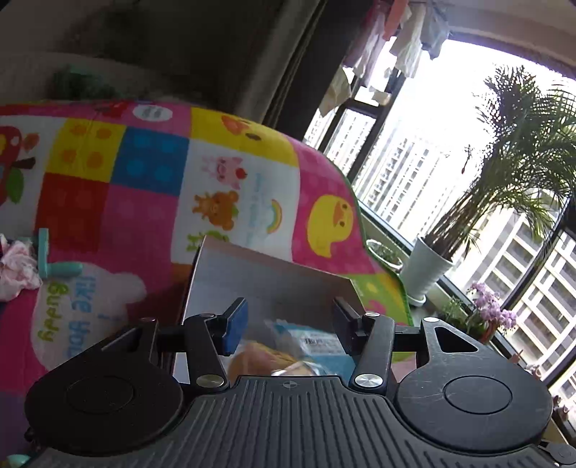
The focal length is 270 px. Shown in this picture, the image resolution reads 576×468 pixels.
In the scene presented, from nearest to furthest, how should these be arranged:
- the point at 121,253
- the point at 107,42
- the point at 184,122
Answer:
the point at 121,253 < the point at 184,122 < the point at 107,42

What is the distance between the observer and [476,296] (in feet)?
4.140

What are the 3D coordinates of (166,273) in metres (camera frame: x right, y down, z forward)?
(-0.148, 0.043, 0.300)

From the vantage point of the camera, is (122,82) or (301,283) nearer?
(301,283)

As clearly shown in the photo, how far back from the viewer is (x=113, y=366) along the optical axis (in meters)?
0.059

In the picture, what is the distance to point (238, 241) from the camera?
15.45 inches

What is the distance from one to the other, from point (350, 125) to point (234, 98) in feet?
7.998

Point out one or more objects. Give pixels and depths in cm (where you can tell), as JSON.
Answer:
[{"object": "box wall", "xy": [266, 277], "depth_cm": 32.1}, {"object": "bun", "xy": [259, 360]}]

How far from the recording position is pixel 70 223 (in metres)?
0.249

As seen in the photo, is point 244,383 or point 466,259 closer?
point 244,383

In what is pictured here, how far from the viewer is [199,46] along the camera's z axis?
33.88 inches

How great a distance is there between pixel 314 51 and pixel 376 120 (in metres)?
1.913

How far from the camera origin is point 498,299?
140.1cm

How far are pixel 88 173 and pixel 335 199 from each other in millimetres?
418

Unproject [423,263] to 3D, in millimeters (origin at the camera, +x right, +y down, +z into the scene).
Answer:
(858, 164, 1566)

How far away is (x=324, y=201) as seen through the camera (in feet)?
1.601

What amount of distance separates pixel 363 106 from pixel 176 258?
281.6 cm

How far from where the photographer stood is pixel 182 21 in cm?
75.3
